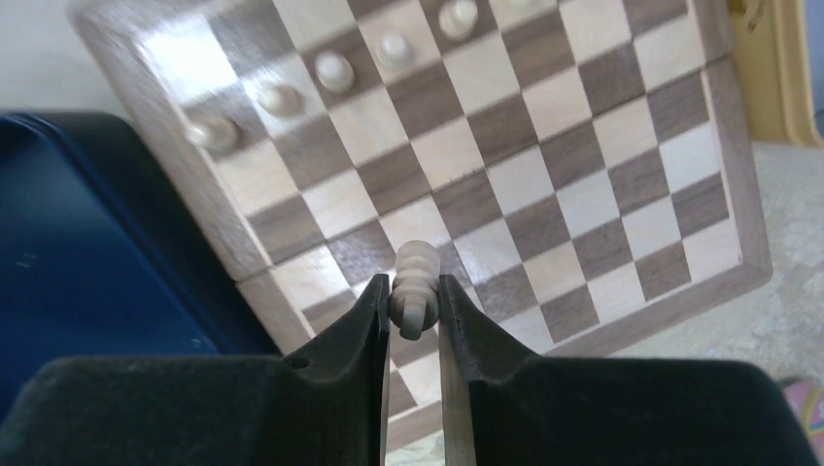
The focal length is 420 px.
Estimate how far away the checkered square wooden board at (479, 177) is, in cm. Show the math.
True span ≈ 31.4 cm
Edge pixels: (171, 177), (754, 177)
Span in the image = 754 − 171 = 583 px
Distance from the camera = focal length × true span / span in the image = 420 × 31.4 / 583 = 22.6 cm
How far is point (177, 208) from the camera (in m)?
0.214
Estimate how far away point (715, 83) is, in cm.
21.9
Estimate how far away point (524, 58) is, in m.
0.206
